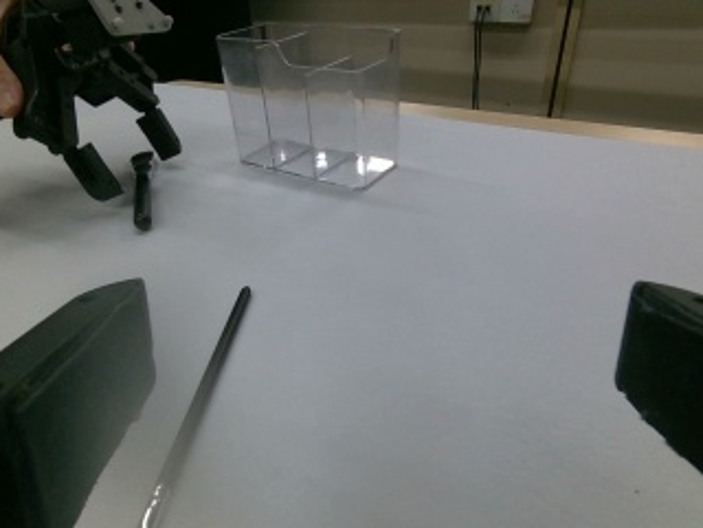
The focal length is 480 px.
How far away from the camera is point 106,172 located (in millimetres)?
329

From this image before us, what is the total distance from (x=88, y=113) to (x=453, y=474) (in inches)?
22.54

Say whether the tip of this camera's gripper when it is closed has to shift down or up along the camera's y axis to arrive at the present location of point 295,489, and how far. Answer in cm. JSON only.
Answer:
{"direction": "down", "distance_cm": 7.2}

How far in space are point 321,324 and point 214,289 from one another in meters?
0.069

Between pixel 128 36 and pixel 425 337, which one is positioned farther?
pixel 128 36

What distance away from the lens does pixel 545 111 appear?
4.726 ft

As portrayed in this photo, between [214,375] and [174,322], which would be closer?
[214,375]

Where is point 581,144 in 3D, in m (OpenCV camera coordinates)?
(0.191, -0.100, 0.401)

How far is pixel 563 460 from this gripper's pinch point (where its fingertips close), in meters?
0.109

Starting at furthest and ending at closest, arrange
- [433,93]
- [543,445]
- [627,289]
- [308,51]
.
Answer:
1. [433,93]
2. [308,51]
3. [627,289]
4. [543,445]

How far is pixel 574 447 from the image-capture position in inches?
6.81

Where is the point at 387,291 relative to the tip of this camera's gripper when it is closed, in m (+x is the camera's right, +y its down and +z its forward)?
(0.013, 0.008, 0.140)

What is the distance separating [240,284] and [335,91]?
0.474 feet

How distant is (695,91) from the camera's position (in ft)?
4.097

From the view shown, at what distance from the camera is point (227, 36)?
0.356m

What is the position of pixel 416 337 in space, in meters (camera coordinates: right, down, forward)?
(0.030, 0.034, 0.224)

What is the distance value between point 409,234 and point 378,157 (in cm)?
8.4

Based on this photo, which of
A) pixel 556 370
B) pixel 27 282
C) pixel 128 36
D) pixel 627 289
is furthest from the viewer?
pixel 128 36

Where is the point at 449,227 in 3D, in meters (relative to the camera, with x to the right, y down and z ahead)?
(0.061, -0.023, 0.302)

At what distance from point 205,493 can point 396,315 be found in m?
0.116

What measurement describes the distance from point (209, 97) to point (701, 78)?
1279 millimetres

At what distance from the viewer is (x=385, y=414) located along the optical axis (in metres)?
0.189

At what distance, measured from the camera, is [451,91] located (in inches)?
59.77

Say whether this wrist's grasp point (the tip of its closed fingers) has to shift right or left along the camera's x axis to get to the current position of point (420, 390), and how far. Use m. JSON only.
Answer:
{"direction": "right", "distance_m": 0.022}

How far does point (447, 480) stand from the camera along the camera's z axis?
0.165m

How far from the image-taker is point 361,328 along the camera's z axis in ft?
0.756

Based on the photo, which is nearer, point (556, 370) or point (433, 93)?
point (556, 370)
